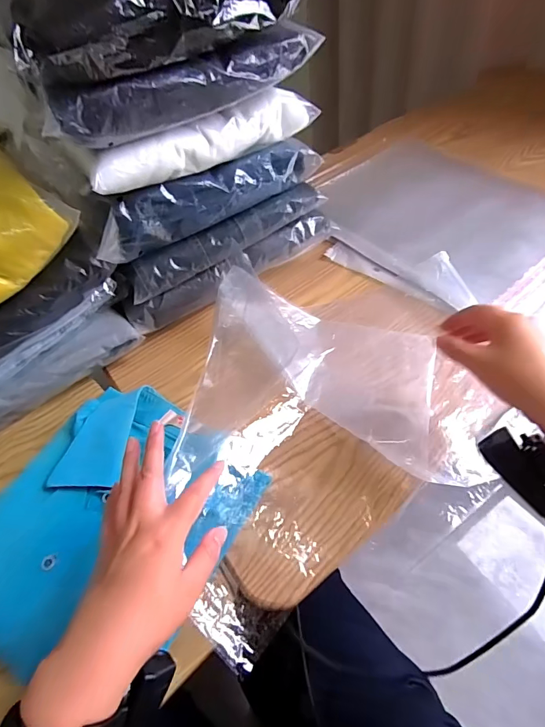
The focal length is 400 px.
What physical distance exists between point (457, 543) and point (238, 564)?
861 millimetres

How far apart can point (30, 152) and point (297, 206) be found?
1.096 feet

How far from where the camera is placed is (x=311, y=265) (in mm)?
622

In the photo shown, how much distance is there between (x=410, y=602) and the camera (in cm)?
99.0

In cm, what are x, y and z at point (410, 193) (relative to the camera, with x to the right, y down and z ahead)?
(23.9, -29.2, 68.3)

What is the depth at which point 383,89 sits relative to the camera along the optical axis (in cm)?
125.1

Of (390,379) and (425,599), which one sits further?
(425,599)

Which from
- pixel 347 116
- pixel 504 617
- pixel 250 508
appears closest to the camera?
pixel 250 508

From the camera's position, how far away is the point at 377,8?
1.148 meters

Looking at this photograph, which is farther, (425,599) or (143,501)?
(425,599)

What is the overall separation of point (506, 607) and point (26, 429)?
3.622ft

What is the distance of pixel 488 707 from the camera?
0.915 metres

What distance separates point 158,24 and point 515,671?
1.321 m

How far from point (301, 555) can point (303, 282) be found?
379mm

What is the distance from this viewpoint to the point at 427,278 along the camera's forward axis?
0.548 m

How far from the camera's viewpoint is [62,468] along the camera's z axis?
423 mm

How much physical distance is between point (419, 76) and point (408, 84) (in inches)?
1.79

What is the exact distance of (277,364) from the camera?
1.603 feet

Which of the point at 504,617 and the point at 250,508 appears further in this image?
the point at 504,617

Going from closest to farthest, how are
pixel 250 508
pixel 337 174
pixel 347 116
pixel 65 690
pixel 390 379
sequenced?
pixel 65 690
pixel 250 508
pixel 390 379
pixel 337 174
pixel 347 116

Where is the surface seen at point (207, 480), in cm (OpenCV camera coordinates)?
(-5.1, 9.4, 32.1)

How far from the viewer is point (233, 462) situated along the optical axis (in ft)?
1.349

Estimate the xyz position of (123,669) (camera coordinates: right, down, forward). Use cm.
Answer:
(-8.9, 18.2, 23.9)
